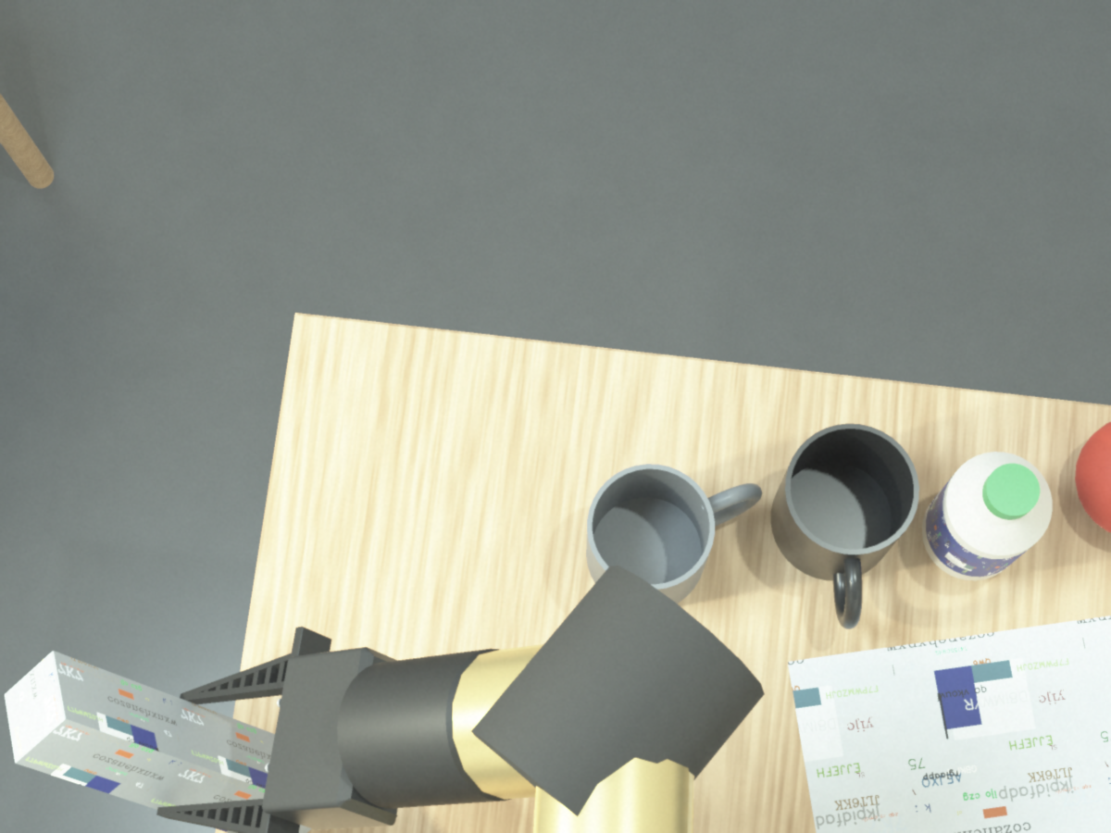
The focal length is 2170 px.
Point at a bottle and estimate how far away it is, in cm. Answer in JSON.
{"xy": [987, 515], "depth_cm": 122.8}
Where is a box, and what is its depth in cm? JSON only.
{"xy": [132, 739], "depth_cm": 112.0}
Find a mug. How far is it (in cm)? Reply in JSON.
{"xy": [659, 526], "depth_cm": 133.9}
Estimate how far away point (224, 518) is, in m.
2.226
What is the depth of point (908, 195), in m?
2.301
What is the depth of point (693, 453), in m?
1.353
